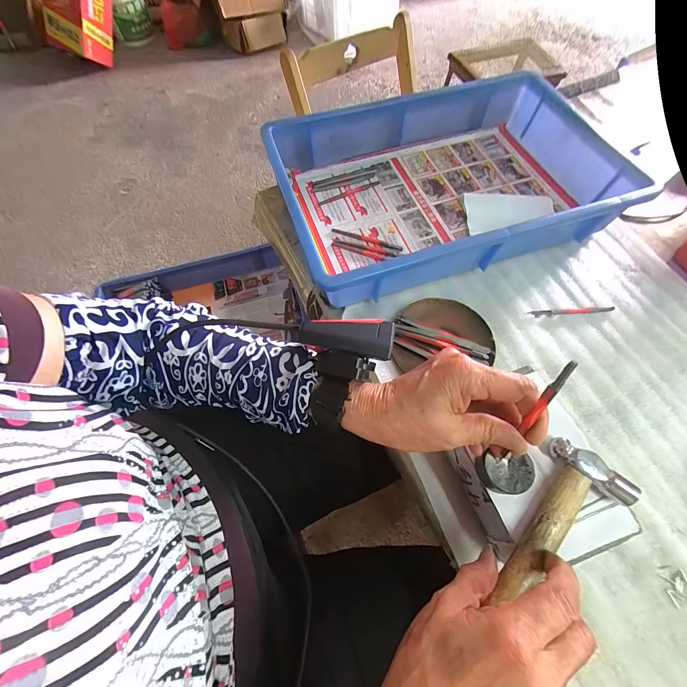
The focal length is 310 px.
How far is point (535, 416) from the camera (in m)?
0.196
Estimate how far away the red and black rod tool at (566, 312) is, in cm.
37.4
